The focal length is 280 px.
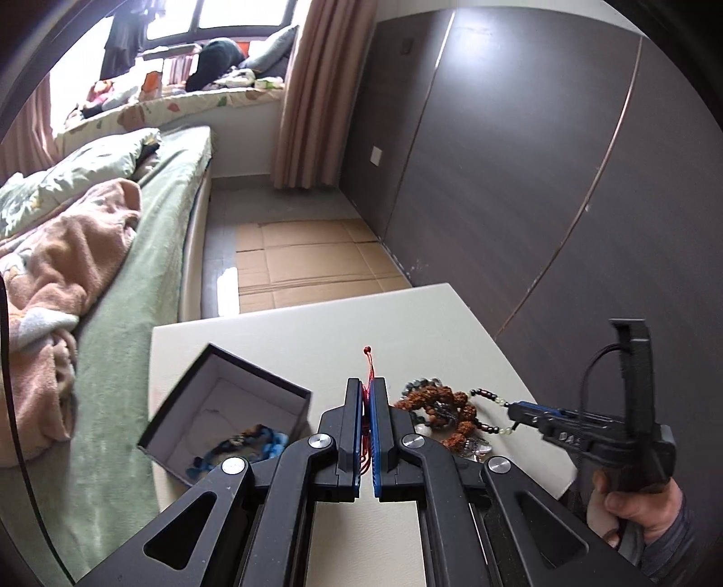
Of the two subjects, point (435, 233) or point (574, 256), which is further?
point (435, 233)

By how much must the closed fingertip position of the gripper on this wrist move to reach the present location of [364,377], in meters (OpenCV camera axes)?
(0.001, 0.035, 0.169)

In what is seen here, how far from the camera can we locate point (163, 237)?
40.4 cm

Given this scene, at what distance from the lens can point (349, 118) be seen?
1345mm

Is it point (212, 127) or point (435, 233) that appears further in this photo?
point (212, 127)

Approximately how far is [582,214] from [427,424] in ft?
1.937

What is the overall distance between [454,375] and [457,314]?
0.110 m

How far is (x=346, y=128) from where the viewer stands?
1.385m

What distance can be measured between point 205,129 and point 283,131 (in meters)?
0.421

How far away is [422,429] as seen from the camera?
25.5 centimetres

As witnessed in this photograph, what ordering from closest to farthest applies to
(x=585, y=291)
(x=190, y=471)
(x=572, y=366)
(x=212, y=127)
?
(x=190, y=471) → (x=585, y=291) → (x=572, y=366) → (x=212, y=127)

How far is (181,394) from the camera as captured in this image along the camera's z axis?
19.0 centimetres

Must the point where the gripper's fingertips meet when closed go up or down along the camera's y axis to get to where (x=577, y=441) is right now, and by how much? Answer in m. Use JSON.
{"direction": "down", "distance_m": 0.058}

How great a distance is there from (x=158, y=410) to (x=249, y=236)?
3.836 feet

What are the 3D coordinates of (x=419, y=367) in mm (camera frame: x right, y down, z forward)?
(66, 64, 322)

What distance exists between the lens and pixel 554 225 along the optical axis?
1.770 feet

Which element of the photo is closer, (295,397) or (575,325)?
(295,397)

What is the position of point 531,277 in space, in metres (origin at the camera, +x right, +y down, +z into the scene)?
(0.444, -0.095, 0.635)

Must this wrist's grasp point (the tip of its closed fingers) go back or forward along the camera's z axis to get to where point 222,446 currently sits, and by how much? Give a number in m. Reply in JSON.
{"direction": "forward", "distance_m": 0.070}

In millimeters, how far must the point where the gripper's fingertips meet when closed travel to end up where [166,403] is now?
164

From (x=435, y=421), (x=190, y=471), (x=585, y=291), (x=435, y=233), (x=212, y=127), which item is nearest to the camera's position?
(x=190, y=471)

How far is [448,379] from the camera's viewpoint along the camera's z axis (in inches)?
12.49

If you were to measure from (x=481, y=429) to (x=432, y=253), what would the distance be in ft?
2.723

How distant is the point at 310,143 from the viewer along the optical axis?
1.316 m

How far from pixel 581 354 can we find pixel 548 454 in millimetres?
403

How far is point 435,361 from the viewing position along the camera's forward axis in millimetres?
333

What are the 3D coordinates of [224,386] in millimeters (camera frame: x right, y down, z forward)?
(-141, 74, 250)
